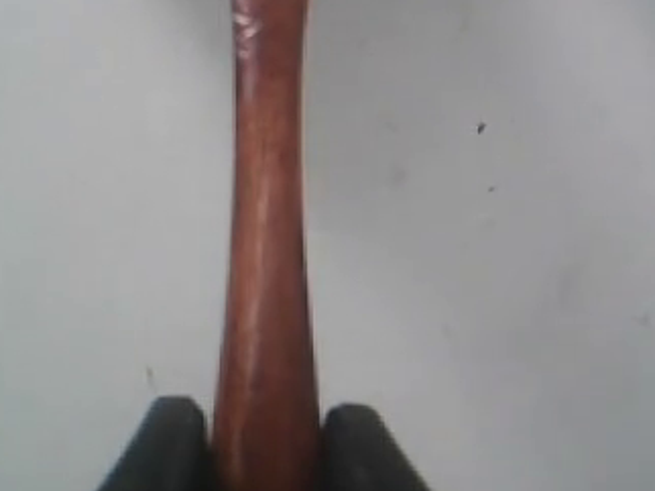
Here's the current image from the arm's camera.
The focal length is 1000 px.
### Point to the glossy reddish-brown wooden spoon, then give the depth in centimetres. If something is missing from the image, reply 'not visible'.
(x=265, y=219), 11 centimetres

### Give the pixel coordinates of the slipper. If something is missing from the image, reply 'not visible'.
not visible

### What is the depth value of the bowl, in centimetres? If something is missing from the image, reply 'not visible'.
not visible

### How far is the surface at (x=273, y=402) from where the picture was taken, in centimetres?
10

